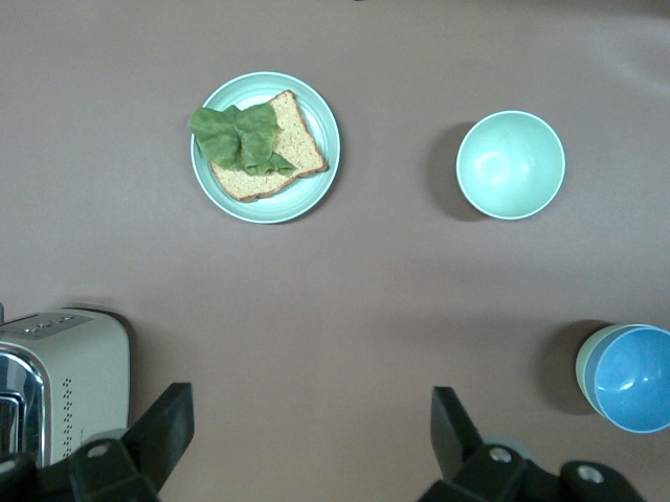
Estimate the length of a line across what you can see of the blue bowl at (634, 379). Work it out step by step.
Actual size ≈ 13.5 cm
Edge pixels: (622, 325), (622, 429)
Size in the image = 429 - 325 = 104 px
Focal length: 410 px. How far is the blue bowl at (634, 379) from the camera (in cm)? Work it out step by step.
Depth = focal length × actual size / size in the image = 410 × 13.5 / 104 = 53.2 cm
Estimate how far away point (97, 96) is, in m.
0.564
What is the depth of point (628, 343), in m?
0.546
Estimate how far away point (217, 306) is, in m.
0.578
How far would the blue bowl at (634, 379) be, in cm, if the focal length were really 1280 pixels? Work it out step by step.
Depth = focal length × actual size / size in the image = 1280 × 13.5 / 104 = 166.2 cm
